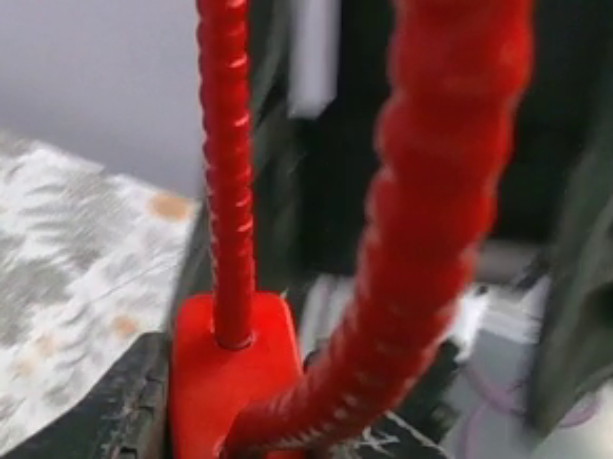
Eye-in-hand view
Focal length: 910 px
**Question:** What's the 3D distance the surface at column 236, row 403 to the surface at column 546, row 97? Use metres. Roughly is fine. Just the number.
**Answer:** 0.14

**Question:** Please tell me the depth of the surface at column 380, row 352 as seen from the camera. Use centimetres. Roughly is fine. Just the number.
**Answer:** 6

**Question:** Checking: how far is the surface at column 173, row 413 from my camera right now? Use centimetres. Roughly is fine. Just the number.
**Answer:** 12

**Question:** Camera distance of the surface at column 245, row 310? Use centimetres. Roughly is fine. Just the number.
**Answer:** 12

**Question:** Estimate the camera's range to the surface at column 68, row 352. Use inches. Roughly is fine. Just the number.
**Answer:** 25

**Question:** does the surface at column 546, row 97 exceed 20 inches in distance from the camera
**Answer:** Nope

